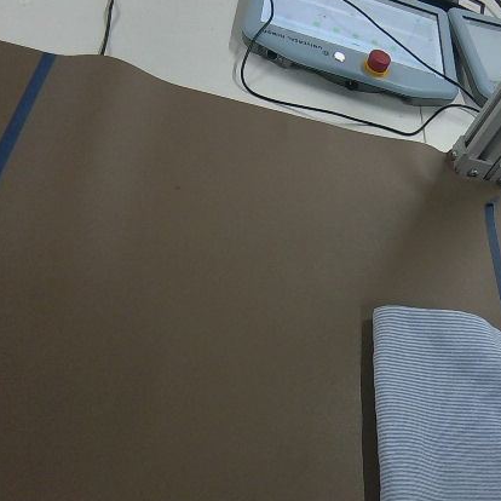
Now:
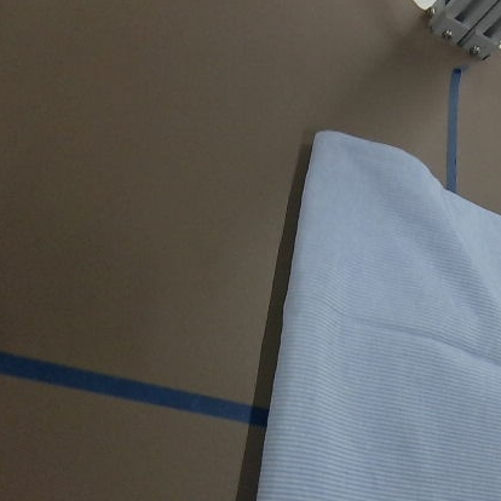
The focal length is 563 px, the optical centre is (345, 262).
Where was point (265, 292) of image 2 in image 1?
[358, 494]
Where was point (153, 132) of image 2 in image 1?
[224, 352]
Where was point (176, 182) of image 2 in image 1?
[253, 398]
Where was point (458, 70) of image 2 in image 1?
[490, 205]
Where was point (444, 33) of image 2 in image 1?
[470, 172]
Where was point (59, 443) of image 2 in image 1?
out of view
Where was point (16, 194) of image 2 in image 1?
[111, 452]
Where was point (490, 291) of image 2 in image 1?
out of view
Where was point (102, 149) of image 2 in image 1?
[181, 383]
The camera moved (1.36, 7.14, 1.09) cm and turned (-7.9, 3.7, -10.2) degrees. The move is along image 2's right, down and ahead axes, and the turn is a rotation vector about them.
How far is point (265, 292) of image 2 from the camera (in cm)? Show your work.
Same point in image 1: (358, 494)
Lens distortion: small
Corrected for the turn = (358, 494) rotated by (7.9, -3.7, 10.2) degrees = (289, 404)
Shift in y = 404 - 292 = 112 px
Pixels from centre = 404 - 262 = 142 px
Depth = (focal length * move down - pixels from centre * move ahead) / shift = (563 * 7.14 - 142 * 1.09) / 112 = (4019.82 - 154.78) / 112 = 3865.04 / 112 = 34.5 cm
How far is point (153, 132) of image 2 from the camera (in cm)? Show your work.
Same point in image 1: (224, 352)
Lens distortion: small
Corrected for the turn = (224, 352) rotated by (7.9, -3.7, 10.2) degrees = (180, 249)
Shift in y = 249 - 132 = 117 px
Pixels from centre = 249 - 262 = -13 px
Depth = (focal length * move down - pixels from centre * move ahead) / shift = (563 * 7.14 - (-13) * 1.09) / 117 = (4019.82 - (-14.17)) / 117 = 4033.99 / 117 = 34.5 cm
